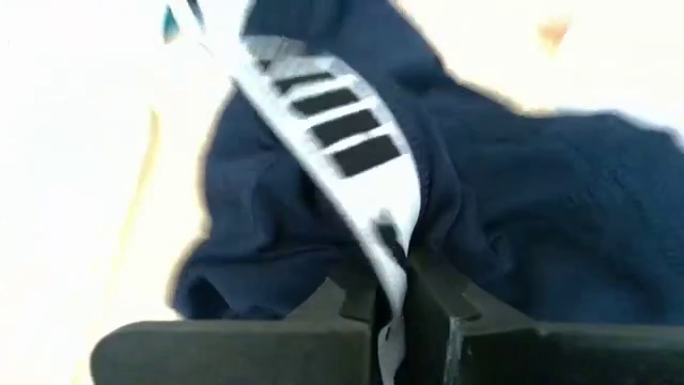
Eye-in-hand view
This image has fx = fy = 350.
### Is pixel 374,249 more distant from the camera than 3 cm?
Yes.

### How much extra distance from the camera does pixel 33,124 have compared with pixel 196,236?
4.2 cm.

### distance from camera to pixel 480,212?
10.8 cm.

